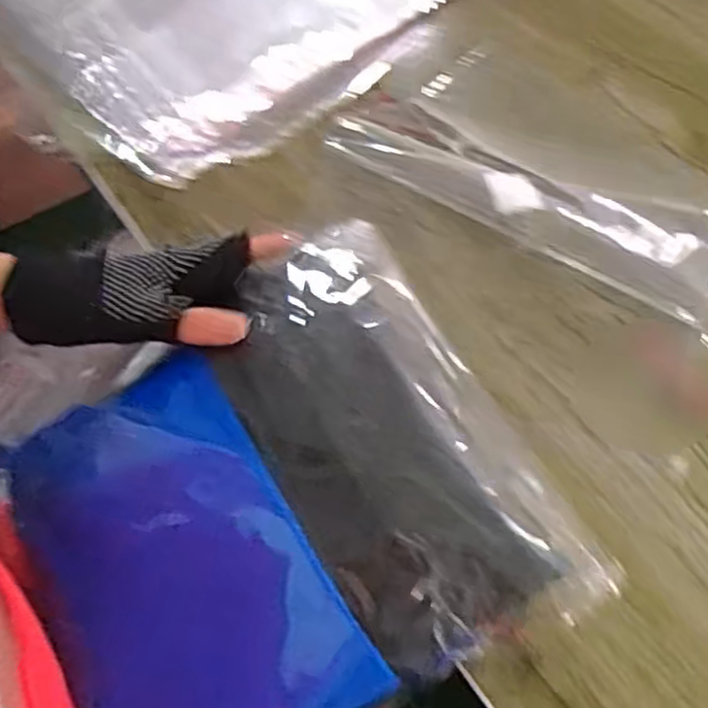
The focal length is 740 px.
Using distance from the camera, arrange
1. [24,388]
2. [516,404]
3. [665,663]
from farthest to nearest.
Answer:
[24,388]
[516,404]
[665,663]

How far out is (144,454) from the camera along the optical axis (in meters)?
0.422

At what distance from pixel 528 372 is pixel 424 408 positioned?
0.112 metres

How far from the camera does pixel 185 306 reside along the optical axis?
0.423m

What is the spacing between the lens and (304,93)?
0.622 metres

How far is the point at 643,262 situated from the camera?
0.480m

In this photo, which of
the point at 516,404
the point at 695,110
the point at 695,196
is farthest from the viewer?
the point at 695,110

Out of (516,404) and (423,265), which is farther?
(423,265)

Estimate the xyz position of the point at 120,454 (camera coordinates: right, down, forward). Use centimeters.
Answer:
(-12.3, 5.6, 42.7)

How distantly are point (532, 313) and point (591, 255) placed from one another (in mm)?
58

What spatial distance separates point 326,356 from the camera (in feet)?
1.338

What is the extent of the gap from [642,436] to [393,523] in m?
0.176

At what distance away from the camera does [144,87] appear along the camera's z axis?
65.4 centimetres

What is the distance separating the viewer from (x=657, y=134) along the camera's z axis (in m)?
0.543

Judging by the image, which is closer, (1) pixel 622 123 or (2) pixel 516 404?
(2) pixel 516 404

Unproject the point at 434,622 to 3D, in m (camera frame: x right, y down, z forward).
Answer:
(0.038, 0.125, 0.337)

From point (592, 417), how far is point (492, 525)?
0.430 ft

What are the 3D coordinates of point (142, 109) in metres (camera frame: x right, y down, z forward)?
(-0.163, -0.193, 0.643)

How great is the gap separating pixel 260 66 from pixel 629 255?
13.99 inches

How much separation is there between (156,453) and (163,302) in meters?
0.081

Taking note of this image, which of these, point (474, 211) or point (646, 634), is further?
point (474, 211)

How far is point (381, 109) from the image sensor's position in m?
0.582

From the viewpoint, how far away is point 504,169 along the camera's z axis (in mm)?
531
